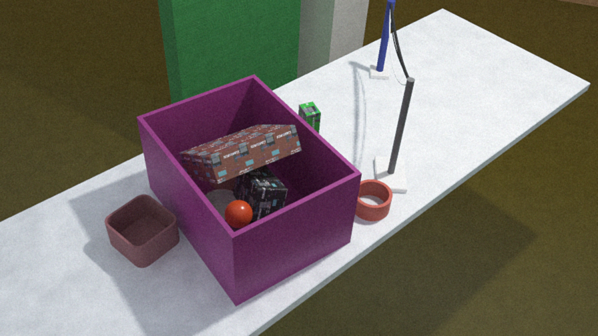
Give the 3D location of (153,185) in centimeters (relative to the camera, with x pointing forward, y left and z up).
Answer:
(136.6, 34.1, -4.2)

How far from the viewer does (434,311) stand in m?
2.279

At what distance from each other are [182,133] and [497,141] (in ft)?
2.782

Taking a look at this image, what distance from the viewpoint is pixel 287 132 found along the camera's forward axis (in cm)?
121.7

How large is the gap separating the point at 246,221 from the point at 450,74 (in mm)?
954

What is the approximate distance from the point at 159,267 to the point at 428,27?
4.213ft

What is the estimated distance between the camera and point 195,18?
7.411 ft

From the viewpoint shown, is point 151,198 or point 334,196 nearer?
point 334,196

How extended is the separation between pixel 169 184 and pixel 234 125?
0.267 metres

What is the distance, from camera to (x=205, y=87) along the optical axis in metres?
2.501

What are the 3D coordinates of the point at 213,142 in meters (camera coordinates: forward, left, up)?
(1.284, 0.188, 0.057)

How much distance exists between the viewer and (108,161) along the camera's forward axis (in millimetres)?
2797

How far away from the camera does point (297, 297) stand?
1.202m

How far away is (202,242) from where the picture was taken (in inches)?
47.31

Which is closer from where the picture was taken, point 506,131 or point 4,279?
point 4,279

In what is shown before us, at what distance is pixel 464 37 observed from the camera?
1.976 m

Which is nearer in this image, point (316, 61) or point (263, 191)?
point (263, 191)
